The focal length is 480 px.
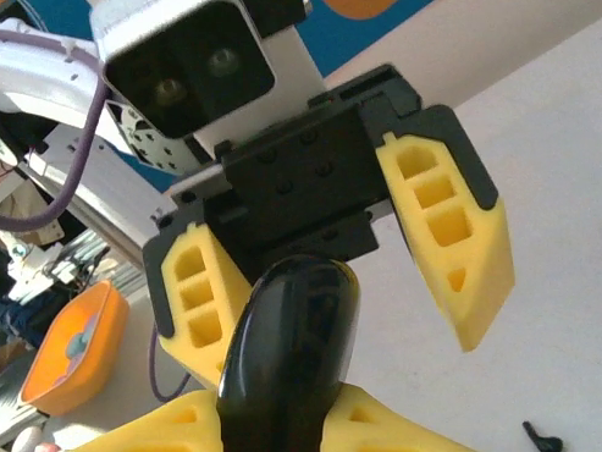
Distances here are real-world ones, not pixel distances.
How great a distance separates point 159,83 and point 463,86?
72.9 centimetres

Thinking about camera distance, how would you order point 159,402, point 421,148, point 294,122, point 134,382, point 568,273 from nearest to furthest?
point 421,148
point 294,122
point 568,273
point 159,402
point 134,382

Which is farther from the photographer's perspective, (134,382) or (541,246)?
(134,382)

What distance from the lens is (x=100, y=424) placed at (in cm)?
67.3

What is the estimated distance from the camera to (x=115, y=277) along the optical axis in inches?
41.09

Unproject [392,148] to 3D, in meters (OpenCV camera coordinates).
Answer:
(0.028, -0.024, 0.153)

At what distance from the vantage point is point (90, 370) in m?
0.709

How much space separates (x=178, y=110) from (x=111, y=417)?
2.161 feet

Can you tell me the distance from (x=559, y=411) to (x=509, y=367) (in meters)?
0.051

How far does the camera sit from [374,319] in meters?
0.518

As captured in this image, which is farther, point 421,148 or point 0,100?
point 0,100

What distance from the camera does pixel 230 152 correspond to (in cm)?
17.9

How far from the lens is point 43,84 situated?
32.8 centimetres

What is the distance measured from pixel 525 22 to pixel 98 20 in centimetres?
75.9

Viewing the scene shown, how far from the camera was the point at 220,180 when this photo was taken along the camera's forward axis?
18.0 cm

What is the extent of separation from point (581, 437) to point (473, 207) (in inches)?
11.21

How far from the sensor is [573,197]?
0.483m

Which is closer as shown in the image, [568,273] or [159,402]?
[568,273]

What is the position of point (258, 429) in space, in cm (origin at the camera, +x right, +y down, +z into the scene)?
(-0.7, 3.2, 7.5)

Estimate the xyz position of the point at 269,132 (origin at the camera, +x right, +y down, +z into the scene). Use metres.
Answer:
(-0.012, -0.035, 0.180)

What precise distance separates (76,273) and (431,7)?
3.525 ft

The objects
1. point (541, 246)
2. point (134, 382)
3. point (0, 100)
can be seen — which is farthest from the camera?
point (134, 382)

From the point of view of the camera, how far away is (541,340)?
0.396 metres
